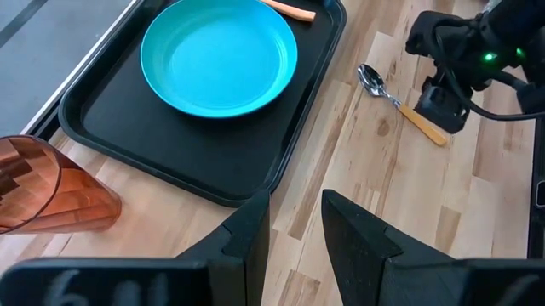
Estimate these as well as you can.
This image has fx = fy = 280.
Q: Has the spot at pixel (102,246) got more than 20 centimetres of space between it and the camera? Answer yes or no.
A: yes
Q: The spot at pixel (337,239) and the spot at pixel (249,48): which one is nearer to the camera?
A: the spot at pixel (337,239)
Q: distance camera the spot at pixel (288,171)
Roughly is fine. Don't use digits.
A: forty-three centimetres
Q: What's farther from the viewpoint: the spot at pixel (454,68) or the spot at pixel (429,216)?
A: the spot at pixel (429,216)
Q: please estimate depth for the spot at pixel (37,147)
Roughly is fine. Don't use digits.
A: twenty-seven centimetres
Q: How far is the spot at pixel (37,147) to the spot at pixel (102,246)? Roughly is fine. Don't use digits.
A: seventeen centimetres
